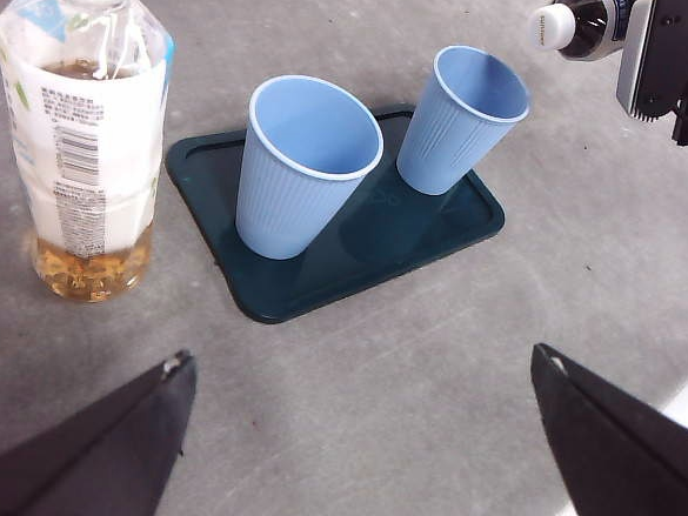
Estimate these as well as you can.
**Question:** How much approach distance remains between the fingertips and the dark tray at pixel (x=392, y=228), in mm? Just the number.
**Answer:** 306

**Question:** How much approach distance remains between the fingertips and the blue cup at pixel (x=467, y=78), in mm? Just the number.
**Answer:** 358

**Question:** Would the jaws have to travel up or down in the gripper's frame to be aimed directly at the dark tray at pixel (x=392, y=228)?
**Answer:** down

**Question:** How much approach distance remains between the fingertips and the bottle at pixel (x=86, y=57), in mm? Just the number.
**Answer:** 102

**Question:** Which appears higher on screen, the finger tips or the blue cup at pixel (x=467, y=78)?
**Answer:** The blue cup at pixel (x=467, y=78)

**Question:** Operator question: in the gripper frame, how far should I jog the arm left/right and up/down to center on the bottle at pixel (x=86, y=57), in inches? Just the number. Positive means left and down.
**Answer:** 4.1, -2.5

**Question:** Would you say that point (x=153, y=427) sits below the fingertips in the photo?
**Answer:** Yes

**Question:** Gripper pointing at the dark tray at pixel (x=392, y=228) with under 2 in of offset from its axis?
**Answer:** No

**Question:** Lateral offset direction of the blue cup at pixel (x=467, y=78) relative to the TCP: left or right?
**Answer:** right

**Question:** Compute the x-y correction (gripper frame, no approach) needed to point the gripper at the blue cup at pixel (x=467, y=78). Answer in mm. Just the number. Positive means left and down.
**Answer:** -84, -38

